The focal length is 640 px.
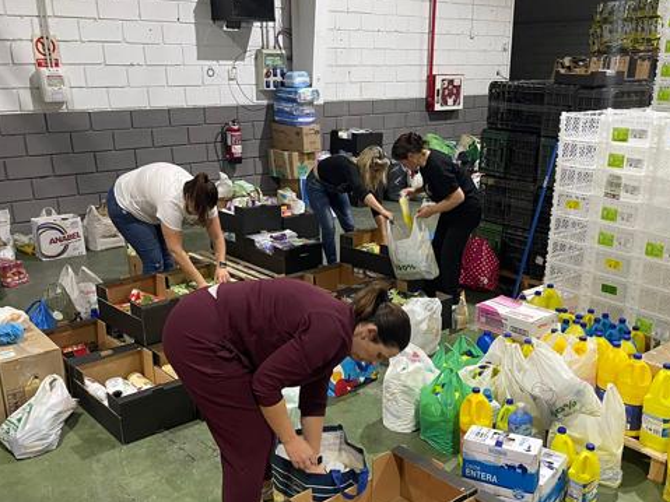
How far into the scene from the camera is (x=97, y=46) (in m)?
6.33

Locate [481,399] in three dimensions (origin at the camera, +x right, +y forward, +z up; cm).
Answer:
(66, 285, -67)

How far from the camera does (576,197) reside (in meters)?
3.73

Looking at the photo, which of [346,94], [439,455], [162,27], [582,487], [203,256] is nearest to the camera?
[582,487]

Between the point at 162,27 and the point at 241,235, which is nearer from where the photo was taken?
the point at 241,235

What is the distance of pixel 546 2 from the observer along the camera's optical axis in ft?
44.9

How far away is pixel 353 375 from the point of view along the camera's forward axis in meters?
3.70

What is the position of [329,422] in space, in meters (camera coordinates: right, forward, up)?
(-0.03, 3.31, -0.89)

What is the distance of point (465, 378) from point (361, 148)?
16.4ft

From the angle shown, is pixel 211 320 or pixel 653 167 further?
pixel 653 167

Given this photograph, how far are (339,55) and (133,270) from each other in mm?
4102

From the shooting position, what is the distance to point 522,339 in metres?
3.51

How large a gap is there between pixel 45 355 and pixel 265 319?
1.92 meters

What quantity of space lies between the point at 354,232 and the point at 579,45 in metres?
10.2

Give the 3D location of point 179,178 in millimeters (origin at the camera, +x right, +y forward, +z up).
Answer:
(-883, 3720, 414)

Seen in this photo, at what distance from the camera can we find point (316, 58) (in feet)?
24.4

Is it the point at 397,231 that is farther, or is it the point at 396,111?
the point at 396,111

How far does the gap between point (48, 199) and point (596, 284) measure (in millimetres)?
5102

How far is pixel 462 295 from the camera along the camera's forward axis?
4403 millimetres

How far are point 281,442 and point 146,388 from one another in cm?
155

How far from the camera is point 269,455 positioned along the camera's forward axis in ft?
7.15

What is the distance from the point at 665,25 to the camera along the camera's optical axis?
399cm

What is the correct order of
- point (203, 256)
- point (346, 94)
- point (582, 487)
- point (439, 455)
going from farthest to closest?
point (346, 94)
point (203, 256)
point (439, 455)
point (582, 487)
